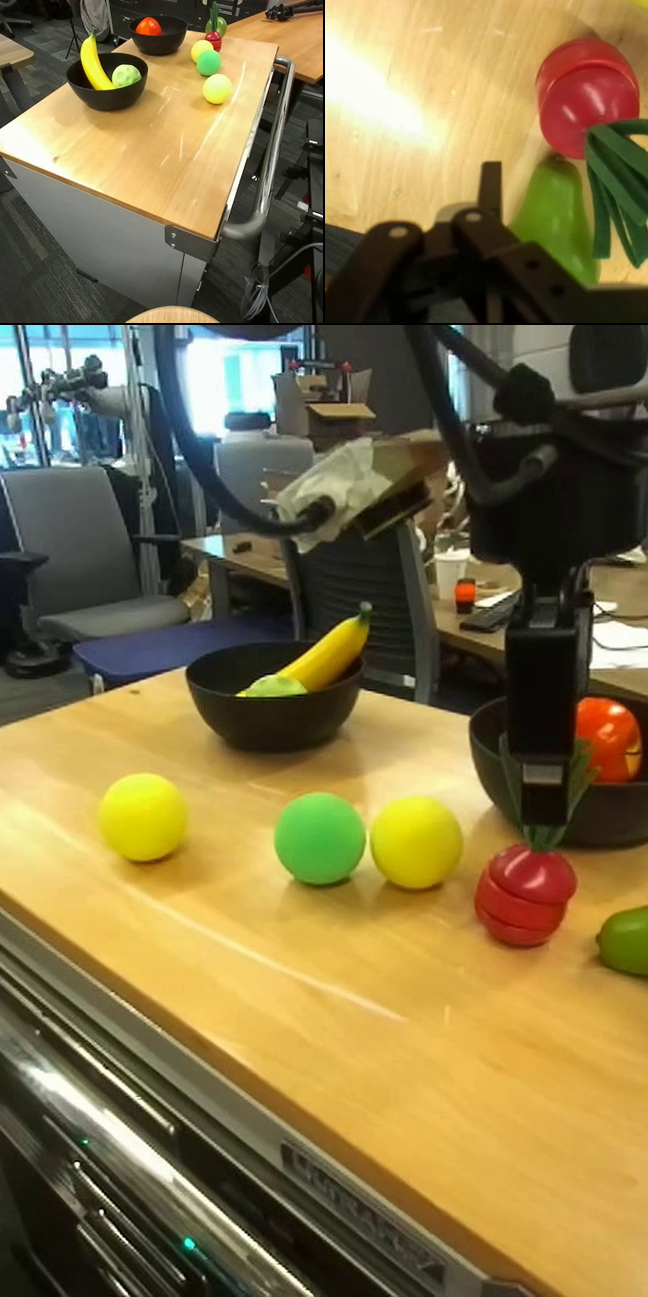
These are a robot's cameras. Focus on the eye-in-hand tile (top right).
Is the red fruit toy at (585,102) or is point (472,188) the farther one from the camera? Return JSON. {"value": "point (472,188)"}
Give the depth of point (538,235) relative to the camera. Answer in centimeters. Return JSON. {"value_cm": 23.9}
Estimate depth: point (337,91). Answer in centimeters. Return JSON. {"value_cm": 25.0}
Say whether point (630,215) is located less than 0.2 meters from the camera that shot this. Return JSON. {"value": true}
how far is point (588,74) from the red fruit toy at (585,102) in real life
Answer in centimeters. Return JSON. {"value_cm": 1.3}
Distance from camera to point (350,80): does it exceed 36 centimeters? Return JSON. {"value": false}
